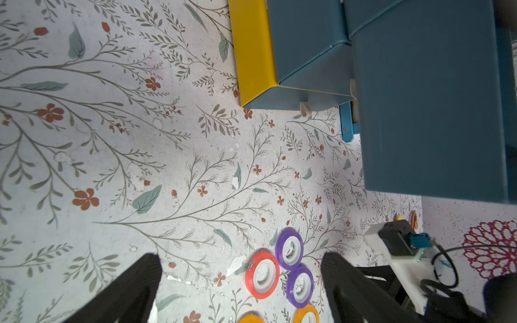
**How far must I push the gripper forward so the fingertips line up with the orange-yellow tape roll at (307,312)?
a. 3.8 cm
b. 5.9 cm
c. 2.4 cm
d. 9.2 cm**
d

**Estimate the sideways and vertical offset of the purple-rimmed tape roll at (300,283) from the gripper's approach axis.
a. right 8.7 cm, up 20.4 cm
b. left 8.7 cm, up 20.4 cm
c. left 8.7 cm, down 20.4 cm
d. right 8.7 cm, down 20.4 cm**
d

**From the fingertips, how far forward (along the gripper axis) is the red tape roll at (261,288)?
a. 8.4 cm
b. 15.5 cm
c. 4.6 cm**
a

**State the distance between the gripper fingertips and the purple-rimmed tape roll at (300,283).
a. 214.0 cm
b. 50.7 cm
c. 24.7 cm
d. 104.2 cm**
c

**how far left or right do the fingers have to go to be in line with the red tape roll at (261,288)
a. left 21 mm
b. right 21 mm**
b

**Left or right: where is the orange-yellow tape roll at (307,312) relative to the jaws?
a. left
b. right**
b

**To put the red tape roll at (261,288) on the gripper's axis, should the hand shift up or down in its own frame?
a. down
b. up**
a

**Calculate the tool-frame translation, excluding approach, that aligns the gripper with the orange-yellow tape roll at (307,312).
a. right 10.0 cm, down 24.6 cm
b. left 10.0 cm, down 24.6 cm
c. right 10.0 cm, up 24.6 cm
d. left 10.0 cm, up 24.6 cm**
a

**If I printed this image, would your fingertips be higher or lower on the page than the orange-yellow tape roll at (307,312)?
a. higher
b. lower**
a

